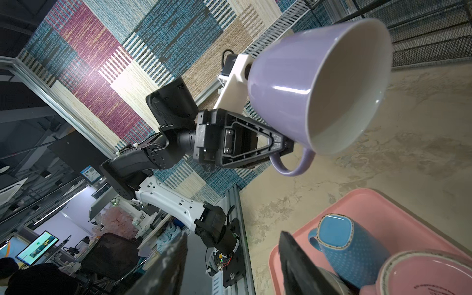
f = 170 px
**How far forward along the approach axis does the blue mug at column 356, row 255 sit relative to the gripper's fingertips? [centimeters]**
About 6.8 cm along the axis.

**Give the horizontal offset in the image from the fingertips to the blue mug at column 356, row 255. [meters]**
Approximately 0.161 m right.

